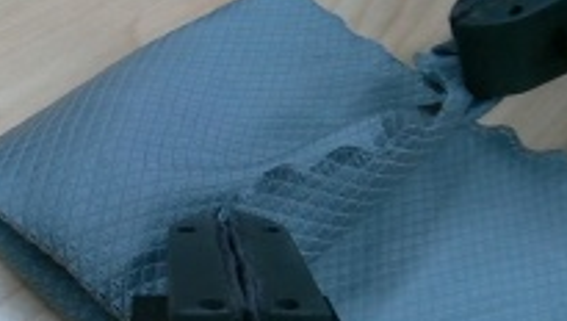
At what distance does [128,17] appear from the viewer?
0.600ft

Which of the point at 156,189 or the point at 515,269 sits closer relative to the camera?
the point at 156,189

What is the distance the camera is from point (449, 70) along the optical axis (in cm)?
15.2

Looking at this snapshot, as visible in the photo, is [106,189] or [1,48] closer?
[106,189]

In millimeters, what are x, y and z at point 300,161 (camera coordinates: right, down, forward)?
(3, 0, 119)

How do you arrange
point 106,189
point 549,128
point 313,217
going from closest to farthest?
point 106,189 → point 313,217 → point 549,128

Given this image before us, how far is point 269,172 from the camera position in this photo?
11.7 centimetres

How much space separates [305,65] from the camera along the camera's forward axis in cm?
15.8

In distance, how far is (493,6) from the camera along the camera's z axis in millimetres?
152

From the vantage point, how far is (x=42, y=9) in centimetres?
17.5

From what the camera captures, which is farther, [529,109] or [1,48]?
[529,109]

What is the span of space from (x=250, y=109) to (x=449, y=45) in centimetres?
5.4

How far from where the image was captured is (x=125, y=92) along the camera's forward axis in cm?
12.1

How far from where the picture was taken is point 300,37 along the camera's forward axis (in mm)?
165

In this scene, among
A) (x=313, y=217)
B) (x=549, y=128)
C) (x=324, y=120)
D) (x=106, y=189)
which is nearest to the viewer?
(x=106, y=189)

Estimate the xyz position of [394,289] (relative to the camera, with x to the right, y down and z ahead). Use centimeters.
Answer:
(2.4, 2.9, 13.8)

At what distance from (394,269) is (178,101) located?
0.06 meters

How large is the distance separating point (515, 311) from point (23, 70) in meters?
0.14

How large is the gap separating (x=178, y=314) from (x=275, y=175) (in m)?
0.05

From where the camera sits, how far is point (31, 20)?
0.17 m

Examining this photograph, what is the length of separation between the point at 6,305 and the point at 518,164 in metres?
0.14

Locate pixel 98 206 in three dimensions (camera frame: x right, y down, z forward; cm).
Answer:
(-3.1, 0.7, 9.7)

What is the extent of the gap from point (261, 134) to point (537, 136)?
0.338 feet
